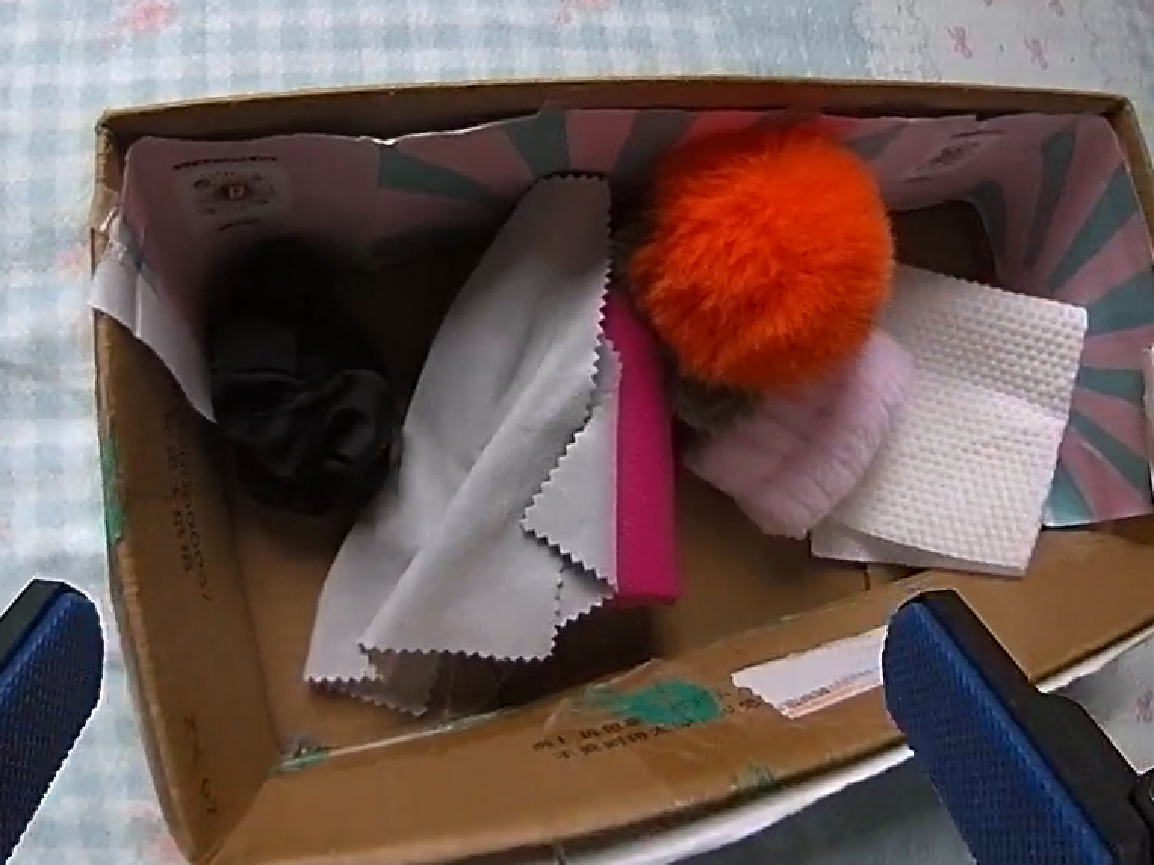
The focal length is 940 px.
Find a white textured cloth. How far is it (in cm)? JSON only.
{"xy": [953, 490], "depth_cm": 29.3}
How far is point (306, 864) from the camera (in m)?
0.170
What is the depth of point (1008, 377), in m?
0.295
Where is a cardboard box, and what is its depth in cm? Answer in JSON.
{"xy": [282, 778], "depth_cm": 22.7}
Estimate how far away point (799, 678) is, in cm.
23.8
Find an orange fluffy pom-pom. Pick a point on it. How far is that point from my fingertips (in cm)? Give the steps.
Where the fingertips would meet: pixel (497, 573), depth ≈ 13.1 cm
Orange fluffy pom-pom: pixel (761, 272), depth ≈ 22.9 cm
Forward = object depth - fingertip depth = 22.9 - 13.1 = 9.8 cm
Right of the fingertips ≈ 6.6 cm
Down from the fingertips ≈ -4.9 cm
Distance = √(forward² + right² + down²) = √(9.8² + 6.6² + (-4.9)²) = 12.8 cm
